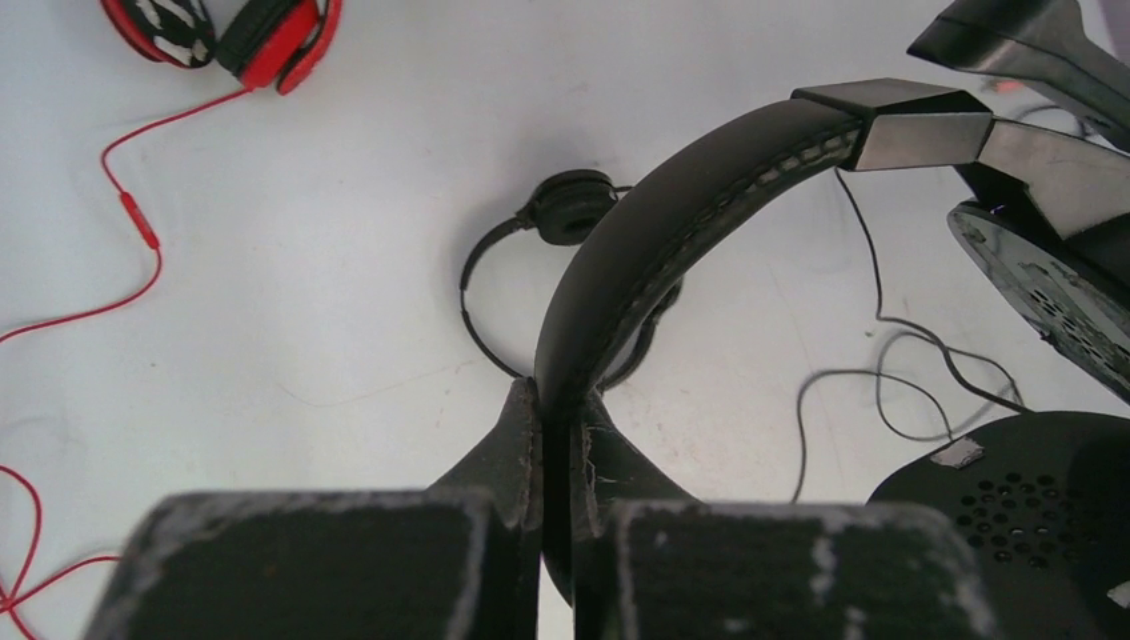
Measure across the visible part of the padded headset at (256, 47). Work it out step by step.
Physical size ~ 13.5 cm
Edge pixels: (133, 47), (328, 47)
Size in pixels = 328 - 133 = 195 px
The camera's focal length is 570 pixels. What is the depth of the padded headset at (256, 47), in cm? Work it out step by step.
Depth = focal length * physical size / size in pixels = 570 * 13.5 / 195 = 39.5 cm
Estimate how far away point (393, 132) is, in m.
0.48
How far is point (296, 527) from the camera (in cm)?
3.3
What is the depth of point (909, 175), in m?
0.55
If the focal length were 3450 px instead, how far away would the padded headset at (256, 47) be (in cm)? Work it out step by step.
Depth = focal length * physical size / size in pixels = 3450 * 13.5 / 195 = 238.8 cm
